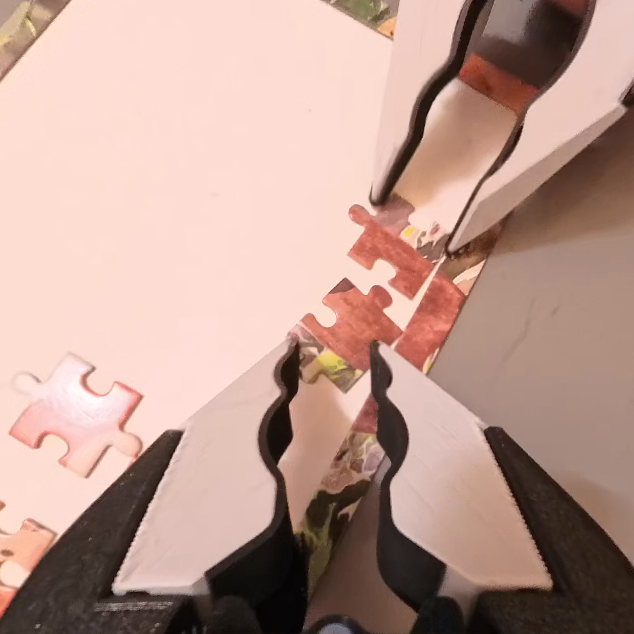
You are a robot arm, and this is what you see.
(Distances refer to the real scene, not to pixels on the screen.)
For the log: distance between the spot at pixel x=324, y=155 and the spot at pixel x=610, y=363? I'd say 145 millimeters.
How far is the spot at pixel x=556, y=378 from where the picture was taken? 155 millimeters, roughly.
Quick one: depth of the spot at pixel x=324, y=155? Maybe 183 millimeters.
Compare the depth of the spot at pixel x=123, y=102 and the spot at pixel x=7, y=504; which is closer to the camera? That would be the spot at pixel x=7, y=504.
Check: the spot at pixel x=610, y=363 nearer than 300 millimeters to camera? yes
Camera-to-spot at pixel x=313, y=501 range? Roughly 139 millimeters from the viewpoint.
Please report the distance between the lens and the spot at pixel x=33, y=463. Looks like 141 millimeters.
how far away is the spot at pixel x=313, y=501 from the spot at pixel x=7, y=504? My estimate is 104 millimeters.
